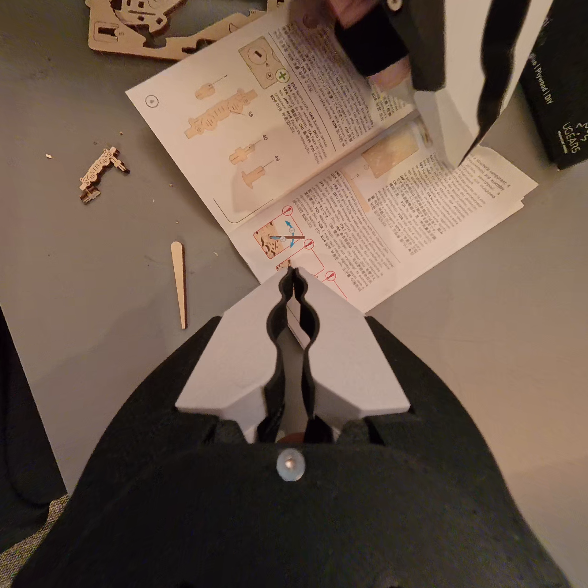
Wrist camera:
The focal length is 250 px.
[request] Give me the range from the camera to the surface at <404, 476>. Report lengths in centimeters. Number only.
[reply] 4.8
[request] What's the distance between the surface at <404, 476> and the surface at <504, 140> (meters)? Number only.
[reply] 0.205
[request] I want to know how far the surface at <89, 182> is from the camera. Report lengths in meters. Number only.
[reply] 0.149
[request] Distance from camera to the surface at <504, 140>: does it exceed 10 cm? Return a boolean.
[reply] True
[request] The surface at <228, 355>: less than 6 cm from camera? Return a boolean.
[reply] False
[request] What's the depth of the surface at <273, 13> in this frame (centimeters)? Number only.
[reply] 14.7
